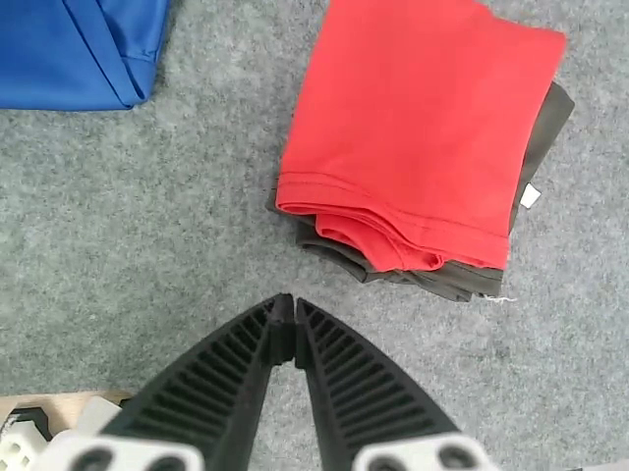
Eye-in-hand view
Q1. Work out whether pixel column 391, row 410 or pixel column 318, row 142 is the more distant one. Reply in plain English.
A1. It's pixel column 318, row 142.

Q2. Tell me the distance between the camera and the red shirt at column 413, row 127. Reply in plain English.
A2. The depth is 0.257 meters.

Q3. What is the distance between the camera and pixel column 277, row 278? Reply in plain English.
A3. It's 0.281 meters away.

Q4. Determine the distance from the red shirt at column 413, row 127 to pixel column 258, row 167. Reply in plain English.
A4. It comes to 0.096 meters.

Q5. Can you tell me which is farther away, pixel column 70, row 90 or pixel column 258, row 167? Reply in plain English.
A5. Looks like pixel column 258, row 167.

Q6. Estimate the camera's range to pixel column 37, row 419. Reply in plain English.
A6. 0.245 meters, roughly.

Q7. For this image, determine the depth of pixel column 118, row 161. Reply in plain English.
A7. About 0.250 meters from the camera.

